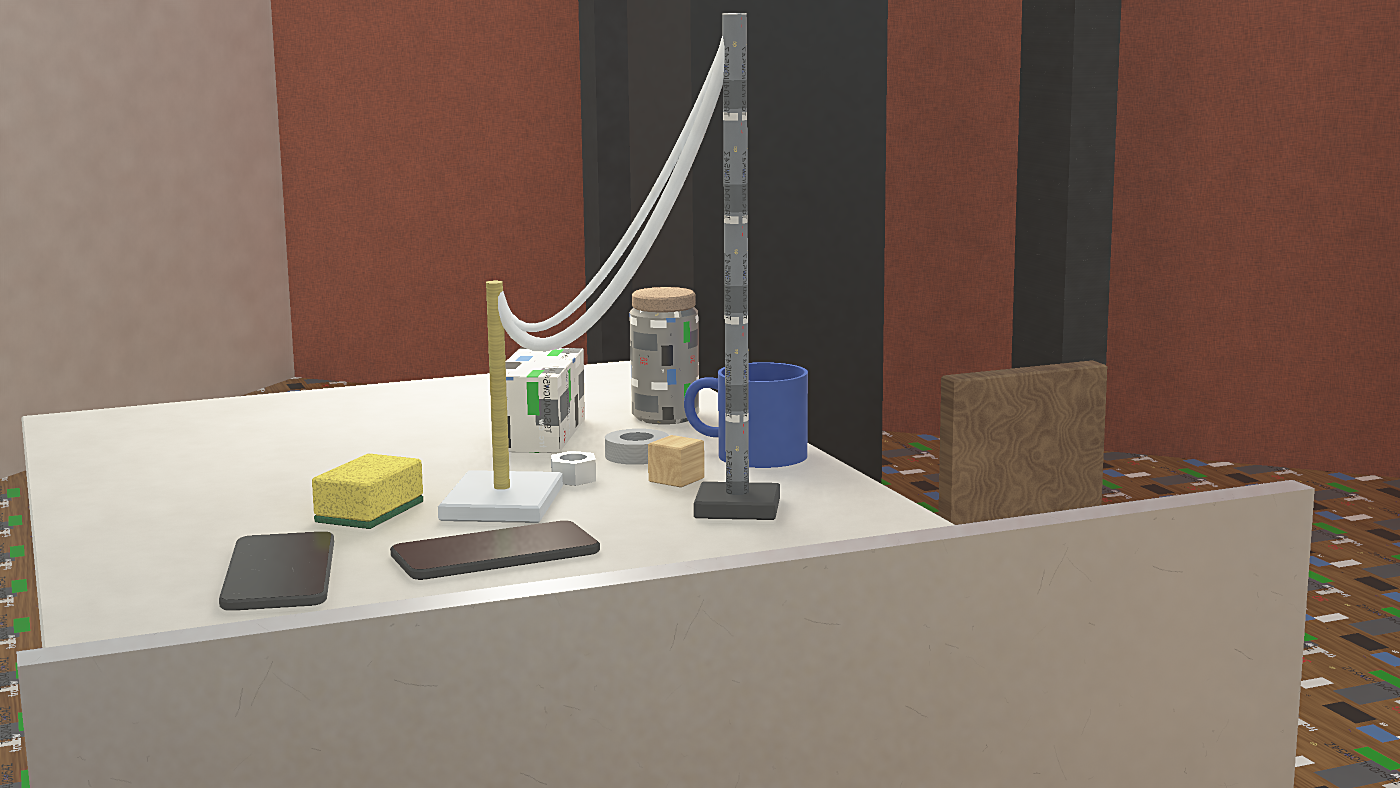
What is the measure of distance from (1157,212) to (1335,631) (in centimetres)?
125.7

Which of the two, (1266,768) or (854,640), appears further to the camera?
(1266,768)

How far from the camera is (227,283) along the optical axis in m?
4.66

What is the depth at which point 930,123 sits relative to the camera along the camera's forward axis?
410.3cm

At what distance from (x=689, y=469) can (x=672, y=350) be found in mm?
224

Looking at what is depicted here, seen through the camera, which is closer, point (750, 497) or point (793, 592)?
point (793, 592)

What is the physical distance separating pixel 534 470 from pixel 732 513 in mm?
238

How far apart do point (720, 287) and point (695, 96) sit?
34.8 centimetres

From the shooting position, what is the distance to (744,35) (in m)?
1.41

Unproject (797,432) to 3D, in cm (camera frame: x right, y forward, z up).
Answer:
(8.9, 163.7, -3.5)

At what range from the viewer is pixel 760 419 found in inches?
63.80

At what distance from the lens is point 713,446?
1.71m

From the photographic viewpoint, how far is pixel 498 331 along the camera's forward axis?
148.7cm

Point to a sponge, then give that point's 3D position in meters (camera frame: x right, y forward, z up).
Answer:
(367,490), at (-0.270, 1.454, -0.078)

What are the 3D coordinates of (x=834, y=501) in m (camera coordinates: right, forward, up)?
(0.115, 1.525, -0.092)

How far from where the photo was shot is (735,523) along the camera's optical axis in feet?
4.81

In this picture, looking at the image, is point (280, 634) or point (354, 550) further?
point (354, 550)

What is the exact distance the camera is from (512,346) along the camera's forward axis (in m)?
4.67
